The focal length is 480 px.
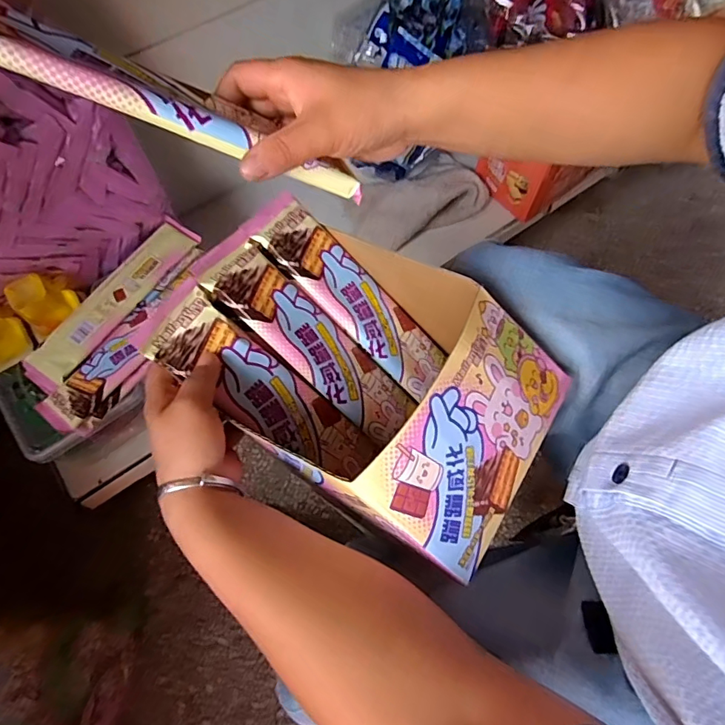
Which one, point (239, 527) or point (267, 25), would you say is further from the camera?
point (267, 25)

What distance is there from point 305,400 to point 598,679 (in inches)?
10.73

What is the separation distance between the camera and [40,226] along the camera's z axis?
0.556 metres

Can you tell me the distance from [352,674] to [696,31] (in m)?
0.398

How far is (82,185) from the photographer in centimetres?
55.4

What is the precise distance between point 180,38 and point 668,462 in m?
0.726

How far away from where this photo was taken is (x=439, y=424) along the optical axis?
0.990ft

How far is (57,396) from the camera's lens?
0.576 meters

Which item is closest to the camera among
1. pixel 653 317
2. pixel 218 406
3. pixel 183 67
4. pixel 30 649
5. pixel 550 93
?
pixel 550 93

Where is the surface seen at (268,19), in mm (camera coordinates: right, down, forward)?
(-131, -479, 670)

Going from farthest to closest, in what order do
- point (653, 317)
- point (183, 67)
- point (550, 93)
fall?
point (183, 67)
point (653, 317)
point (550, 93)

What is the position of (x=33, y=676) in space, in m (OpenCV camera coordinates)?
(-0.333, 0.318, 0.486)

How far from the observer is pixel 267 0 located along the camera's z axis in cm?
65.9

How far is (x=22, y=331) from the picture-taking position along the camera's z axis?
627 millimetres

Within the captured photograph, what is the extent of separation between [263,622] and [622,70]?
1.235ft

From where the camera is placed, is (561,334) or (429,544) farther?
(561,334)

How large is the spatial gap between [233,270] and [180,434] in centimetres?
13.9

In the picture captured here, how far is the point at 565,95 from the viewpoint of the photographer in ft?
0.950

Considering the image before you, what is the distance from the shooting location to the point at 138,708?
68.1 cm

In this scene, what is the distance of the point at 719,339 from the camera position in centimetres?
23.7

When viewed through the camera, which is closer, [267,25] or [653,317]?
[653,317]

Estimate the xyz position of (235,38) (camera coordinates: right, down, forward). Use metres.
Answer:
(-0.175, -0.446, 0.661)

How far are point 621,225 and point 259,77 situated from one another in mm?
931
